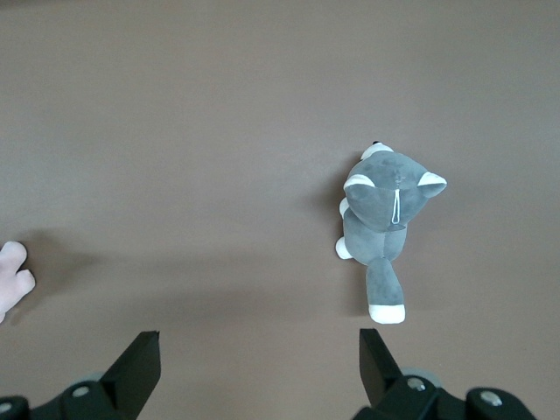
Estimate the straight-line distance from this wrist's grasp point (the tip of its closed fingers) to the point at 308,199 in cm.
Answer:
45.0

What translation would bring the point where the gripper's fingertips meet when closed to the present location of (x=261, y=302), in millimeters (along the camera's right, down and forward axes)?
(-27, 103, 444)

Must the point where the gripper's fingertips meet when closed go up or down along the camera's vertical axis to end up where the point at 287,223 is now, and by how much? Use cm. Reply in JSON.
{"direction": "up", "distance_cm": 3.8}

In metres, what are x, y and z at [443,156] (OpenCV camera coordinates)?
(0.288, -0.099, 0.602)

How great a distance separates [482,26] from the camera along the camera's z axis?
595mm

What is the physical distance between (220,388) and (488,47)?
2.556 feet

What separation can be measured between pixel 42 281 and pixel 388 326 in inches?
24.75

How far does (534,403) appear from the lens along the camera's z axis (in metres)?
0.617

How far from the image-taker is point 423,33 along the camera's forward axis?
23.41 inches

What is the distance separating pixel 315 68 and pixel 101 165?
16.31 inches

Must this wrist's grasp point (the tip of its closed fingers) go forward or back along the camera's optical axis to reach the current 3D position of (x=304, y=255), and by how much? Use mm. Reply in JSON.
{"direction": "forward", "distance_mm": 442}

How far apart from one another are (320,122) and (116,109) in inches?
14.17

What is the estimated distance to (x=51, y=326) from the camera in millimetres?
604

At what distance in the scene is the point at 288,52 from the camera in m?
0.593

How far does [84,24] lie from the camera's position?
1.925 feet

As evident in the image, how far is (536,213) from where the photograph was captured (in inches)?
23.90

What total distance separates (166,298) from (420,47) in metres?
0.636

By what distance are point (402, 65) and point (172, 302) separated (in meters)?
0.588

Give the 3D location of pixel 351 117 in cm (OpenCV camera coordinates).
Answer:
(12.2, -16.6, 59.8)

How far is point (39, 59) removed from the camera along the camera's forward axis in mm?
588

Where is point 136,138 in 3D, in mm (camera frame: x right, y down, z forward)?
(-258, -128, 595)

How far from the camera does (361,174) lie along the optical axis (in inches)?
18.30
